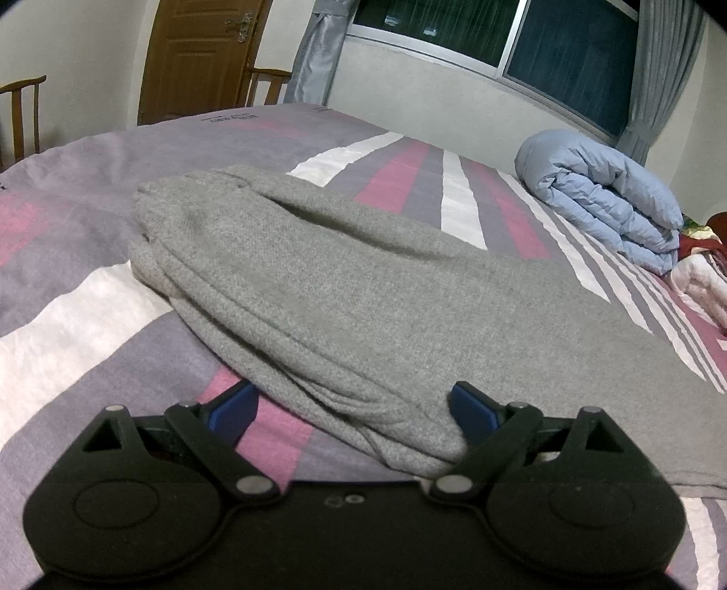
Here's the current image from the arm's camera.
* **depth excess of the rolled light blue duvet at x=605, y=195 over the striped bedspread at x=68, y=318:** 0.56 m
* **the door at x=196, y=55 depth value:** 1.35 m
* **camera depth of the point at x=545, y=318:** 0.23 m
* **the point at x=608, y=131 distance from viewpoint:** 1.28 m
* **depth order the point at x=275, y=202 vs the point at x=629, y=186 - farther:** The point at x=629, y=186
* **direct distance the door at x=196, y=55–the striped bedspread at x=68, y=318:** 2.05 m
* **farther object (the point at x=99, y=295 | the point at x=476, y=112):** The point at x=476, y=112
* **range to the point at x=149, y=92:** 1.50 m
